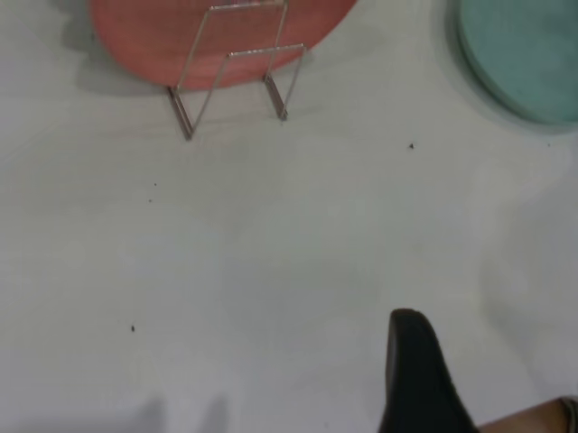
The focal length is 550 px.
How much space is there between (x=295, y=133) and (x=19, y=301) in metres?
0.245

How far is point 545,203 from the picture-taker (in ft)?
1.724

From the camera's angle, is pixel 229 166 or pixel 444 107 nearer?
pixel 229 166

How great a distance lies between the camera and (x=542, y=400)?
1.503ft

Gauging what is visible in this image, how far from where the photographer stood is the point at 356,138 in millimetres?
487

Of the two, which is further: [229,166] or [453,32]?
[453,32]

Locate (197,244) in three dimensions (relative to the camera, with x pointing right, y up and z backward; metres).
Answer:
(-0.073, -0.016, -0.415)

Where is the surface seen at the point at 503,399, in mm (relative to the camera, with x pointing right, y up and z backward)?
(167, -142, -448)

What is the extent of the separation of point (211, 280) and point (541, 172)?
0.337 m

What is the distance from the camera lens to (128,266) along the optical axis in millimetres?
395

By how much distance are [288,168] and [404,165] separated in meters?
0.108

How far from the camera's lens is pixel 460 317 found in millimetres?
461

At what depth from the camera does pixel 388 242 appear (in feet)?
1.521

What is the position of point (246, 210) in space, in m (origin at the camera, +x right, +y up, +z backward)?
(-0.039, 0.010, -0.435)

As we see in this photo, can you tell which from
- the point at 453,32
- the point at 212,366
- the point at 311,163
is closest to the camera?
the point at 212,366

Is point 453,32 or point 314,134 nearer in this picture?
point 314,134

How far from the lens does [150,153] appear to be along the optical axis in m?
0.426

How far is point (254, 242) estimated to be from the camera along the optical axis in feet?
1.406

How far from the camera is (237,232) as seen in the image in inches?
16.82

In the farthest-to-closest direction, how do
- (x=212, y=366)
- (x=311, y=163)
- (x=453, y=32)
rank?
(x=453, y=32) → (x=311, y=163) → (x=212, y=366)

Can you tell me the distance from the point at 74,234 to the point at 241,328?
0.135 m

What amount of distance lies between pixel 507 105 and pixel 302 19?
0.233 m

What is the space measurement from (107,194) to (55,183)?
36 mm
